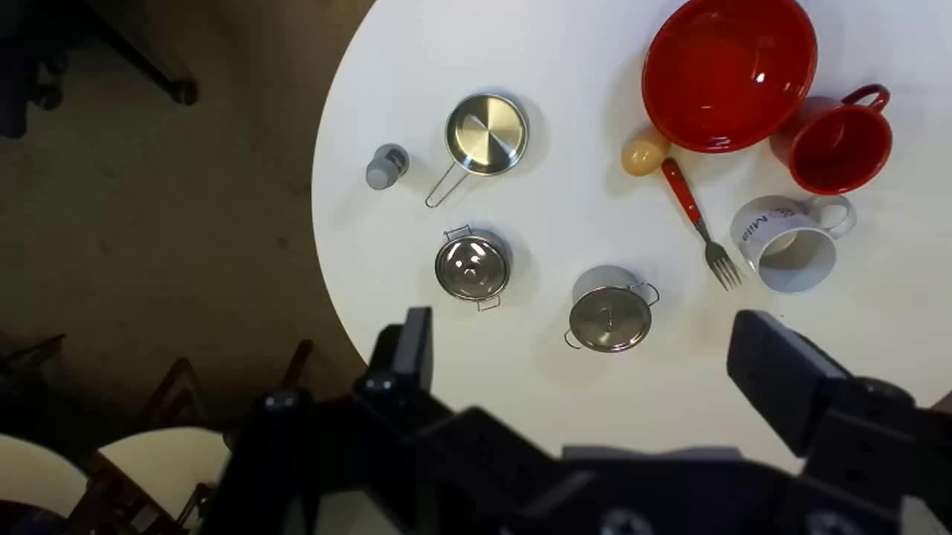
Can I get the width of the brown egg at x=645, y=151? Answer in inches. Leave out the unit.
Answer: 2.1
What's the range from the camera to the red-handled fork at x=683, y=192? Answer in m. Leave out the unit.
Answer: 0.624
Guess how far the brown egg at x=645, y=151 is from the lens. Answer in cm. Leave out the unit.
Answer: 58.9
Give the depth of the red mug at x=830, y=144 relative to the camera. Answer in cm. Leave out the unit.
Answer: 58.7
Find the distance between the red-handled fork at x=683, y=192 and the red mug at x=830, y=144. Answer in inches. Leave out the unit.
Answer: 6.1
